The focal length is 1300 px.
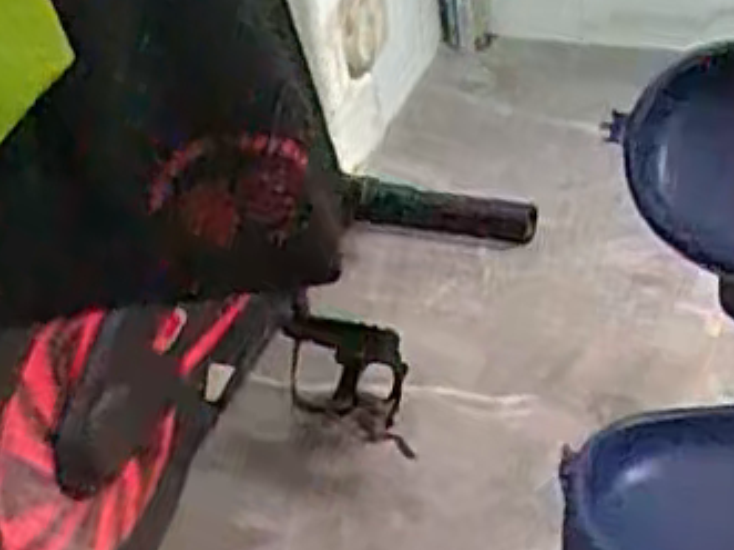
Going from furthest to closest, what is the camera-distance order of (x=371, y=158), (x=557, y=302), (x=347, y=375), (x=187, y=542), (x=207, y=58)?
(x=371, y=158)
(x=557, y=302)
(x=347, y=375)
(x=187, y=542)
(x=207, y=58)

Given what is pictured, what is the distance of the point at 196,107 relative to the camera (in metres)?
0.740

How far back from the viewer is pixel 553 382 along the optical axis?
4.469ft

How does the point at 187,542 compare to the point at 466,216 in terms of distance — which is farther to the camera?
the point at 466,216

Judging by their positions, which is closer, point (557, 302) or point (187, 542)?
point (187, 542)

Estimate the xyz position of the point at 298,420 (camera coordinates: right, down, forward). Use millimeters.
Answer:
(-68, 144, 1319)

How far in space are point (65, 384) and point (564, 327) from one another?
0.620 meters

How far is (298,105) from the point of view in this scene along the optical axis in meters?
0.733

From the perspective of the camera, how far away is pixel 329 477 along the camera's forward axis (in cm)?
128.5

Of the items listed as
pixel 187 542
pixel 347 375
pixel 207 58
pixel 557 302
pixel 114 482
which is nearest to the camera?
pixel 207 58

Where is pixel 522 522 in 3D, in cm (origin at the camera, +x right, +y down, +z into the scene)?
(14.5, 22.8, 121.3)

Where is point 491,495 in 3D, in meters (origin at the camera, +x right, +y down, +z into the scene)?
(0.119, 0.209, 1.243)

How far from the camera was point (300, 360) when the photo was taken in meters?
1.327

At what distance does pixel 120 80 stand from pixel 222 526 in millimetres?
608

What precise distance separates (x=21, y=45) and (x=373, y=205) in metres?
1.027

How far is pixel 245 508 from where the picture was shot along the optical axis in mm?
1251

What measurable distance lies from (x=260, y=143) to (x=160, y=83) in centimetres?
6.5

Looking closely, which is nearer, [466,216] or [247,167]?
[247,167]

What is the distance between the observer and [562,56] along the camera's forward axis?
178.9 centimetres

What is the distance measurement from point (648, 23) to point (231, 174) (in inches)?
47.04

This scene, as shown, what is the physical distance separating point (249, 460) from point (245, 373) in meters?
0.090

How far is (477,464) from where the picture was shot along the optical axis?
4.167 ft

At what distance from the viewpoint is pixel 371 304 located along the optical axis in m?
1.467
